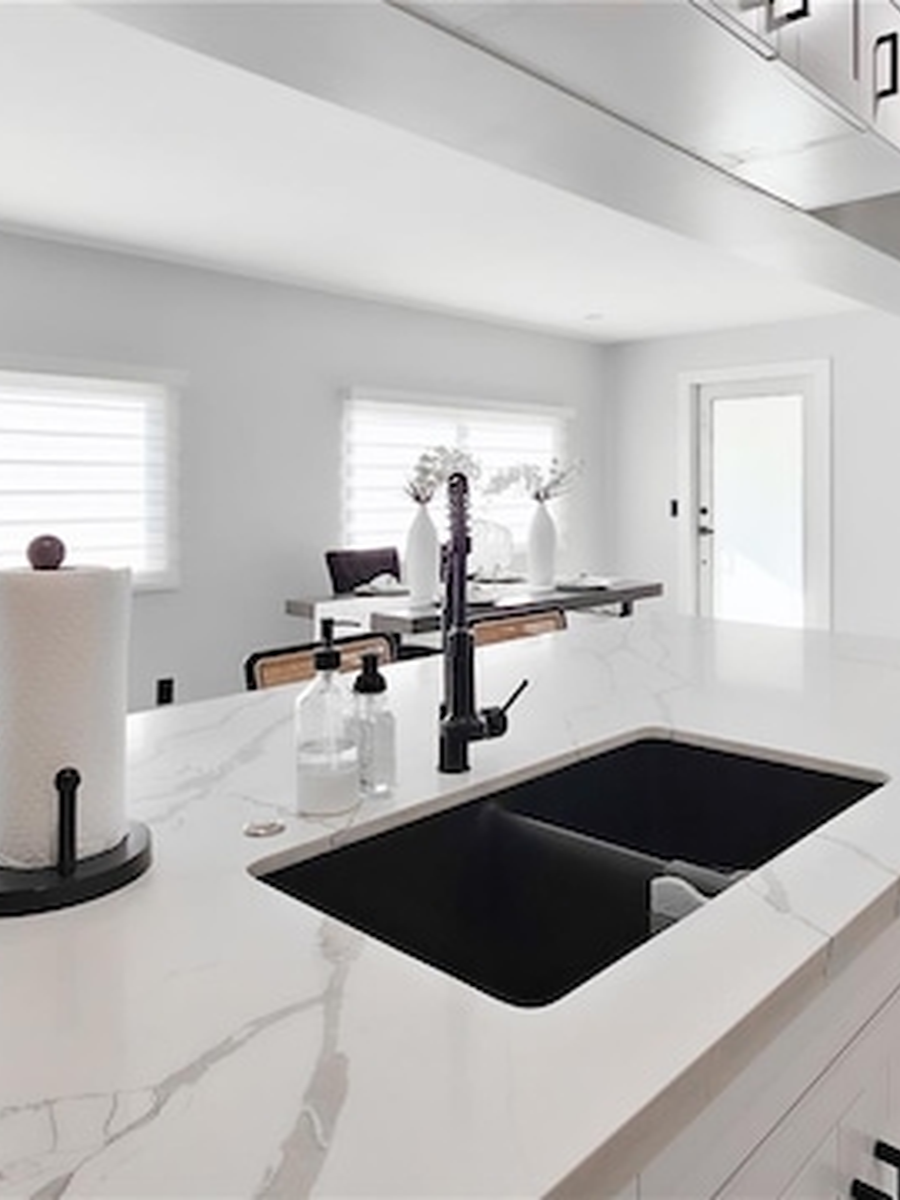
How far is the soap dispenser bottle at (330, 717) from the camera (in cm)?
108.5
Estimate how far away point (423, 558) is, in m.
3.666
